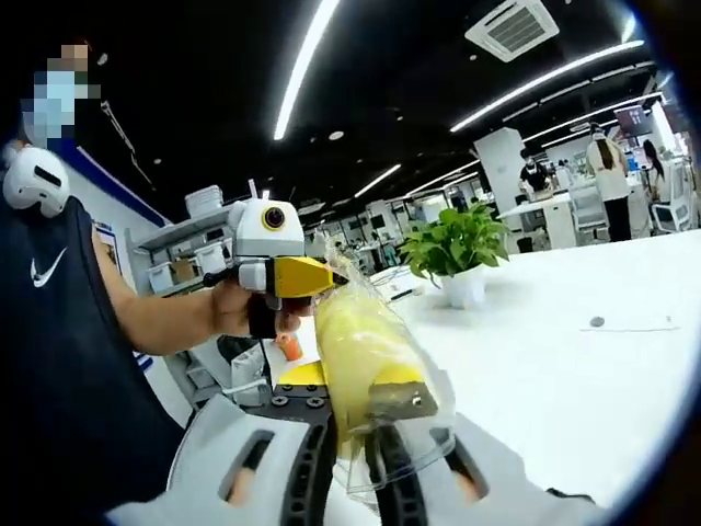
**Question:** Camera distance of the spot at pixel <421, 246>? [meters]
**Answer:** 0.687 m

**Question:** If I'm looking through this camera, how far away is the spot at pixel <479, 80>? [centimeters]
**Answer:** 219.0 cm

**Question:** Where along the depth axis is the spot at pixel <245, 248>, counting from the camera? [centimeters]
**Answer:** 21.3 cm

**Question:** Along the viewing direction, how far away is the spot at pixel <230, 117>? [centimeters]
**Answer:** 195.9 cm

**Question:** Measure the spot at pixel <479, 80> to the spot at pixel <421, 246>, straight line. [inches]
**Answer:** 132.5 in

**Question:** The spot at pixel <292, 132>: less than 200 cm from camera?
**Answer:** No

